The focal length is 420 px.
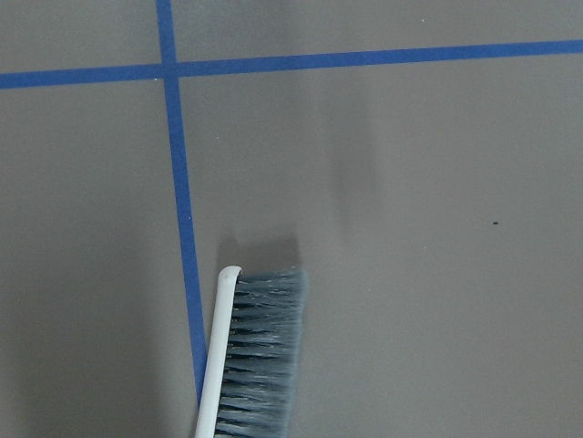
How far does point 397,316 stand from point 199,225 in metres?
0.159

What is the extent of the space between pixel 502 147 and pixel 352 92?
123 millimetres

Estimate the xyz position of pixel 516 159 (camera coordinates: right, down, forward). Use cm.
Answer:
(17.2, -4.5, 32.3)

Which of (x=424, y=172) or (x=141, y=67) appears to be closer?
(x=141, y=67)

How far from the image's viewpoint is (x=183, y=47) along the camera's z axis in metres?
0.291

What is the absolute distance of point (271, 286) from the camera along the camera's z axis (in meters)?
0.295

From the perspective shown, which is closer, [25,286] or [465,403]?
[25,286]

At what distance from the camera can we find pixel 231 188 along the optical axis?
29.6 centimetres

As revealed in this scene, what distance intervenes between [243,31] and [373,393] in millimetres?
277

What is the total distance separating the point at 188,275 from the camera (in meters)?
0.293

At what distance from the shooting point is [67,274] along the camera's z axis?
283 millimetres

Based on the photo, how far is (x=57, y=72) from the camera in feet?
0.923

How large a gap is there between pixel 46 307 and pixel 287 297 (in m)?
0.161

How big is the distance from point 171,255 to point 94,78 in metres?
0.130

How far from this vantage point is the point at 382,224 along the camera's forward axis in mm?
310

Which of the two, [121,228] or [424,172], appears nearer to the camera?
[121,228]

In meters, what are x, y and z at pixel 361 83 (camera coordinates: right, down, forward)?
(0.050, -0.098, 0.307)

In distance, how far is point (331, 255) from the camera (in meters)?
0.305

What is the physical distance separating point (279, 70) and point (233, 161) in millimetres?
72

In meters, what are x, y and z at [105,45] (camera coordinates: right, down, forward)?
(-0.127, -0.117, 0.285)

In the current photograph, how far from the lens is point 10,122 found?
0.278 m
